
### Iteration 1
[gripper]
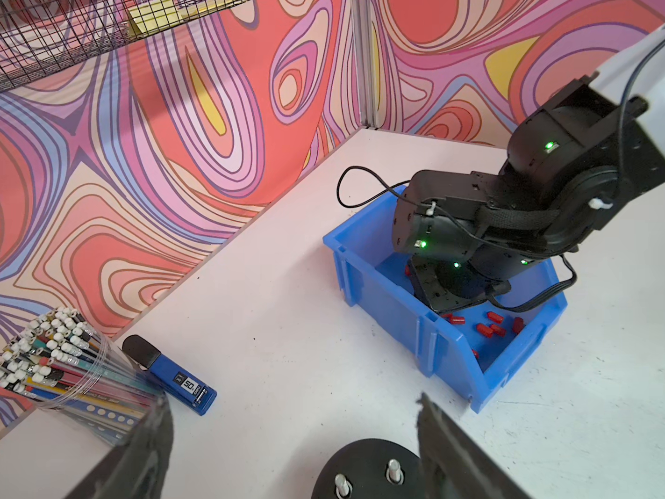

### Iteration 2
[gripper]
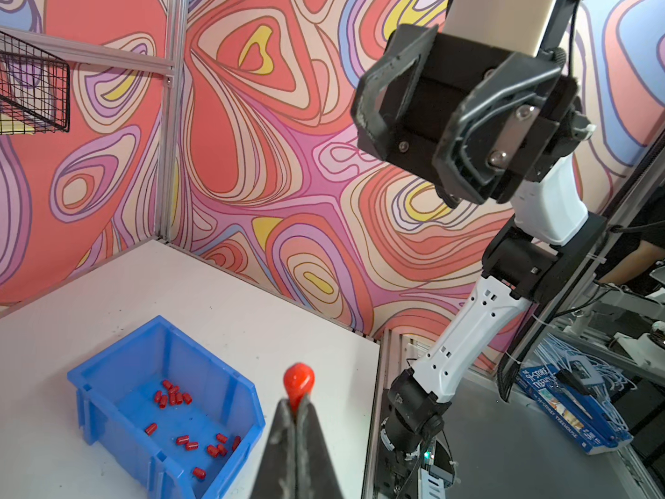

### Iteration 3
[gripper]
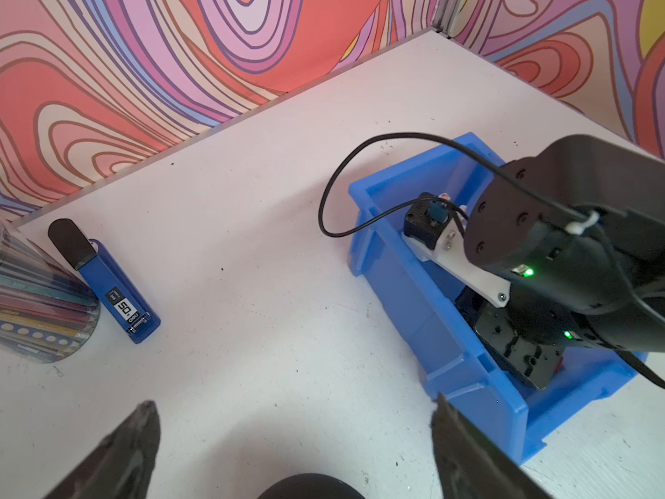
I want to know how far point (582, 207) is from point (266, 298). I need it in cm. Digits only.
29
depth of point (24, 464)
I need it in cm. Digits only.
25
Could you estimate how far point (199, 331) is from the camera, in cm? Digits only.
33
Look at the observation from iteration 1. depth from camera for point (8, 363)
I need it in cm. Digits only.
26
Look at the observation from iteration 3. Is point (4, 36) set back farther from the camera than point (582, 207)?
Yes.
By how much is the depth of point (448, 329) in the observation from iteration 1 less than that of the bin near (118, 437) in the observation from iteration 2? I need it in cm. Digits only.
6
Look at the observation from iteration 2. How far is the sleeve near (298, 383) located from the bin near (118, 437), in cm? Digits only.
44
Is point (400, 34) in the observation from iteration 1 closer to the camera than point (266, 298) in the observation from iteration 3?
No.
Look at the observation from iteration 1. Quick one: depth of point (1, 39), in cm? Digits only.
32
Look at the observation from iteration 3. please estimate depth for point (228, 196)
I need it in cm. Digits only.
42
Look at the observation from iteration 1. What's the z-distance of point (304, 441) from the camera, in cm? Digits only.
37
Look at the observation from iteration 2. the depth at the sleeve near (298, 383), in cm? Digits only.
10
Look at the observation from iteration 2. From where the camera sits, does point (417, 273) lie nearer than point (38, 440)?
No.
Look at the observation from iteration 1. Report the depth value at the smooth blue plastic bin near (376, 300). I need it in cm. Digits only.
43
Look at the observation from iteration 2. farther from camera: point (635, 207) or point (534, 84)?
point (635, 207)
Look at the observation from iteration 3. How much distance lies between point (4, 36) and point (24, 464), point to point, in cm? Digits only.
40
